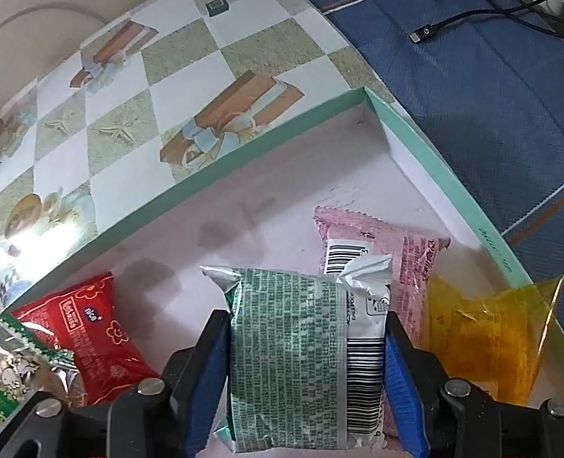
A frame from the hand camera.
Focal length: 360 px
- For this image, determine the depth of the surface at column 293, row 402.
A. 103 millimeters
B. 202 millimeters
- A.
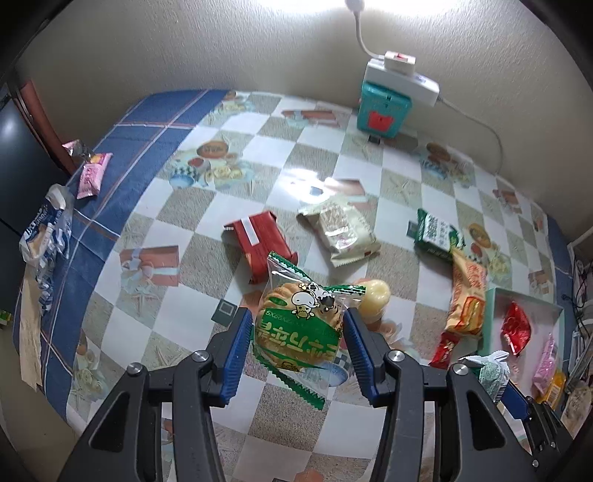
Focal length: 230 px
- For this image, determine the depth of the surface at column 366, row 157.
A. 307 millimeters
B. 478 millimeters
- A.
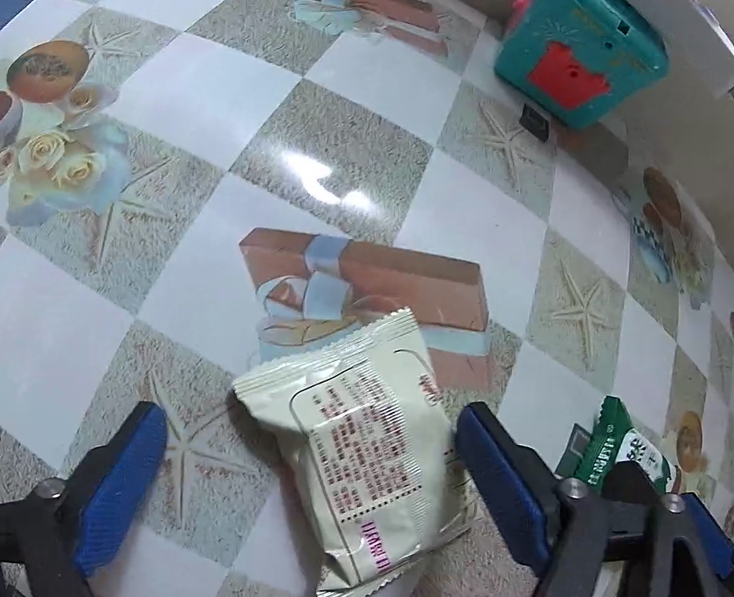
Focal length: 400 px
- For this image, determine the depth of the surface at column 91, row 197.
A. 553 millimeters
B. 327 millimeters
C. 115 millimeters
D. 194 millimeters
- C.
